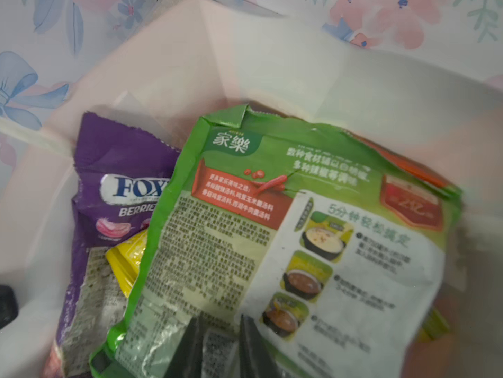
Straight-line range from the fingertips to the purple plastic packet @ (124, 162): 8 centimeters.
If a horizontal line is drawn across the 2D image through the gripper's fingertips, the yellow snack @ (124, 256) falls above it.
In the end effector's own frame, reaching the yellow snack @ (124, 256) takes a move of 5 centimeters to the left, 1 centimeter up and 3 centimeters forward.
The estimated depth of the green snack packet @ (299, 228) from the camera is 10 centimeters.
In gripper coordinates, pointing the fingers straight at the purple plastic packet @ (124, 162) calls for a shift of 4 centimeters to the left and 5 centimeters up.
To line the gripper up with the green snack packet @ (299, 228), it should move 3 centimeters to the right and 3 centimeters up.
